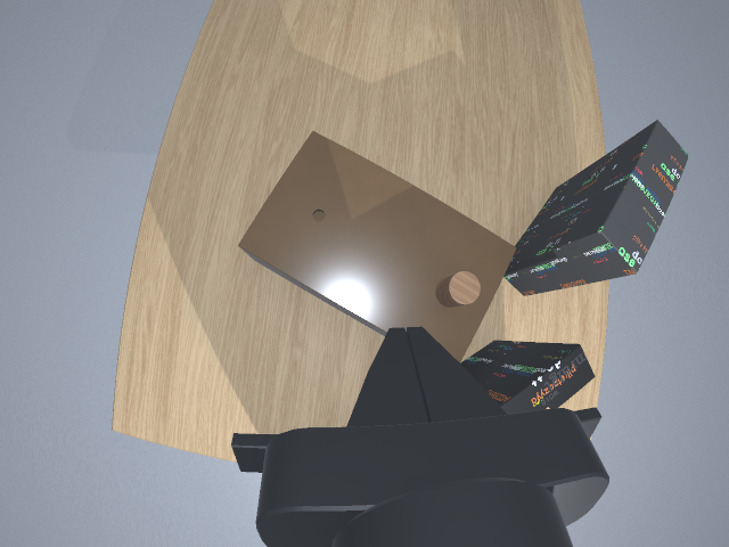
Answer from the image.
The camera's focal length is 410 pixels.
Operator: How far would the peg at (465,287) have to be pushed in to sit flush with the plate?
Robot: 4.0 centimeters
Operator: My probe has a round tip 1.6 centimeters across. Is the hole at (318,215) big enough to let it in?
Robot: no
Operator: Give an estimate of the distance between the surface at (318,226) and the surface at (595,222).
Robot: 21.5 centimeters
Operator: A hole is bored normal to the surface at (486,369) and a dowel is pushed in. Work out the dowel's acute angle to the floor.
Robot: 0 deg
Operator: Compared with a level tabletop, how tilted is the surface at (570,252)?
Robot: 90 deg
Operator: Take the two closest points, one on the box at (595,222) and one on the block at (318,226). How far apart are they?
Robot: 1.4 centimeters
